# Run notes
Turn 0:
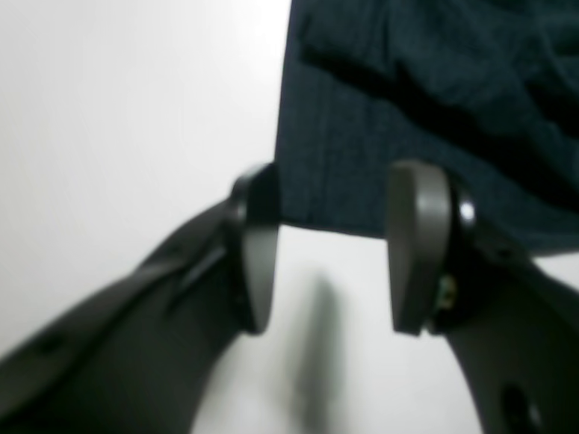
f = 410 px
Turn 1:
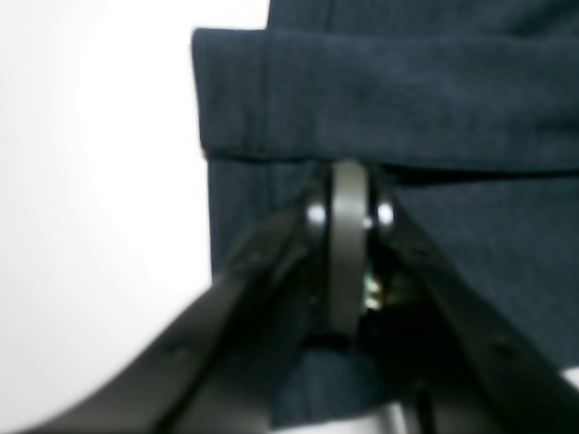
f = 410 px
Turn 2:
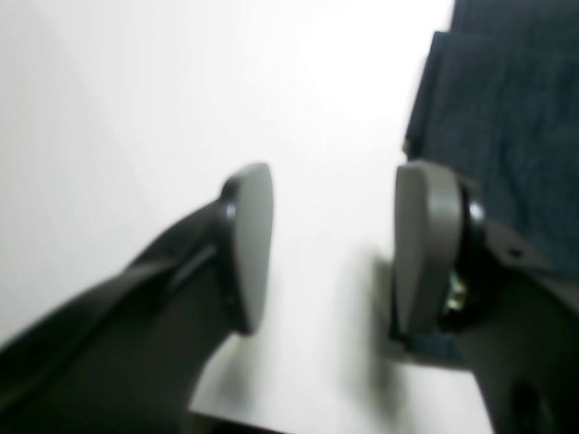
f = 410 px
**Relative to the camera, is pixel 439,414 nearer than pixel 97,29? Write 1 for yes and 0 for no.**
1

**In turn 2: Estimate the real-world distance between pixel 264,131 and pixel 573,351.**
about 12.9 centimeters

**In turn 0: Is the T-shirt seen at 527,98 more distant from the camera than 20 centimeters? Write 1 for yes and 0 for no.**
0

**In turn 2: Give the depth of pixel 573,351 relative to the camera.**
about 5.7 centimeters

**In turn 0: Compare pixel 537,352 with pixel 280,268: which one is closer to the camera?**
pixel 537,352

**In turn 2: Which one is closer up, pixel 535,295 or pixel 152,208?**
pixel 535,295

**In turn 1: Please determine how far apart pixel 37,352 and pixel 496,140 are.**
about 14.3 centimeters

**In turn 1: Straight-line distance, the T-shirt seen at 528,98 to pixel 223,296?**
about 10.0 centimeters

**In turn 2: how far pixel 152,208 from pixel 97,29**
about 8.1 centimeters

